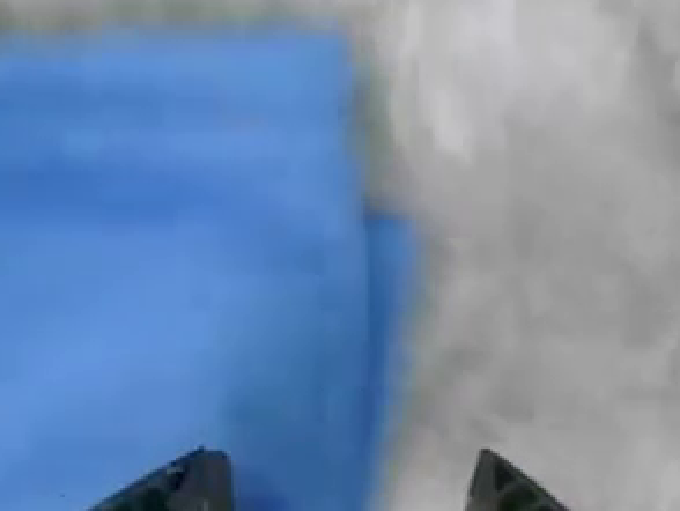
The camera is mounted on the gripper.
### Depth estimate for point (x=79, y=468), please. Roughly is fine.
Approx. 14 cm.

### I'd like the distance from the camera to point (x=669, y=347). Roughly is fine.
Approx. 14 cm.

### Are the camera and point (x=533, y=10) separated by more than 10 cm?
Yes.

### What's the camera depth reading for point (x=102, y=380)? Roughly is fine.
Approx. 14 cm.

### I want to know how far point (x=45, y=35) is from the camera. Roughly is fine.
Approx. 13 cm.

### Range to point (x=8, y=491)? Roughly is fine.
Approx. 13 cm.

